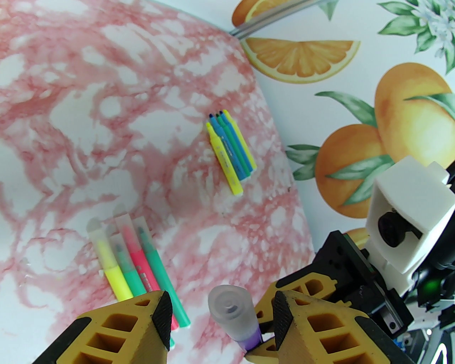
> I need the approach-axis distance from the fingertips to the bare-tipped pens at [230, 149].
299 mm.
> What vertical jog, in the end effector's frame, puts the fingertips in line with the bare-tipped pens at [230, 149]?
42 mm down.
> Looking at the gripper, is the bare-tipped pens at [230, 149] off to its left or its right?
Right.
